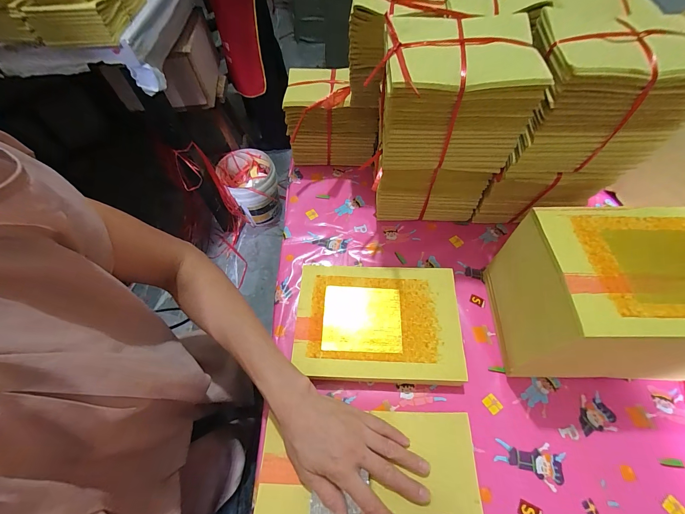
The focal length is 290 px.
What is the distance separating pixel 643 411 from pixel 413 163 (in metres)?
0.435

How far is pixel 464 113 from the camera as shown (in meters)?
0.324

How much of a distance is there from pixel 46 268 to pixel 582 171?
1.901ft

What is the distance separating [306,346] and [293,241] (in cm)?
19.0

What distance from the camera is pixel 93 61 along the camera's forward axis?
738mm

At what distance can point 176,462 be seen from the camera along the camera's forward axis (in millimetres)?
340

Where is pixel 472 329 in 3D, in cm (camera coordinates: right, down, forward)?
(19.1, 10.7, 43.1)

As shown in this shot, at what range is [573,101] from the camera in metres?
0.306

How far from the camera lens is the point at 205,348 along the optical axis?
1.590ft

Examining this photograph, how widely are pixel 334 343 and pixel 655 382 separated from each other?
0.431 m

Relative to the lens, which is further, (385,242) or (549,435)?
(385,242)

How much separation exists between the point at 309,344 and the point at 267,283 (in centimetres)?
96.1

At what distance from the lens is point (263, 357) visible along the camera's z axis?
338 millimetres

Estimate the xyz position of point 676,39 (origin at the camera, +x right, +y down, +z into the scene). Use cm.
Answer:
(34.3, -22.3, 30.1)

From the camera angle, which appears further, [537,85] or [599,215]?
[599,215]

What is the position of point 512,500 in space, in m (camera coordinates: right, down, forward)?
(0.194, 0.277, 0.335)

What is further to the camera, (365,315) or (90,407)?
(365,315)

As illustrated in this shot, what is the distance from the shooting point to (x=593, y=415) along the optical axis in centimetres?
37.6

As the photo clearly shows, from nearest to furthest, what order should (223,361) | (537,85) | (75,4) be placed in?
(537,85)
(223,361)
(75,4)

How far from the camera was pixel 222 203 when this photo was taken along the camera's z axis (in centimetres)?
128.0

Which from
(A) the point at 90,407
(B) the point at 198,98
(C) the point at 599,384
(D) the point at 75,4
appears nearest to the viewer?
(A) the point at 90,407

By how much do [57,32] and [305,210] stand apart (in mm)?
752

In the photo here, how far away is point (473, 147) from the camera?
370 mm
